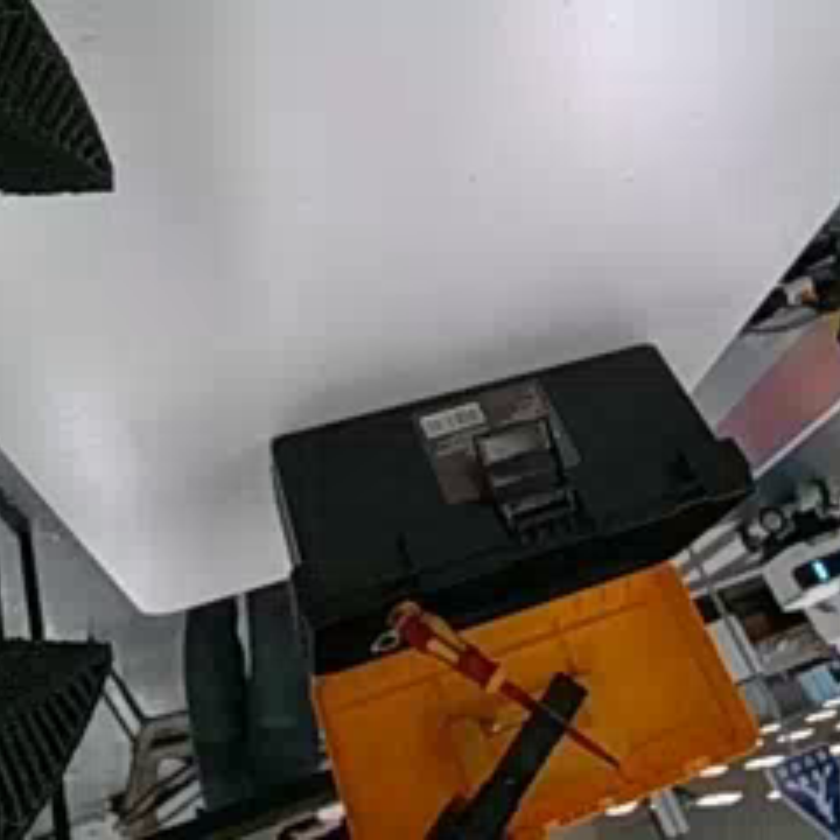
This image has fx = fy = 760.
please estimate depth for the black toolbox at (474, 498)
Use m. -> It's roughly 0.544 m from the lens.
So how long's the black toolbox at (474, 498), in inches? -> That's around 13.3 in.
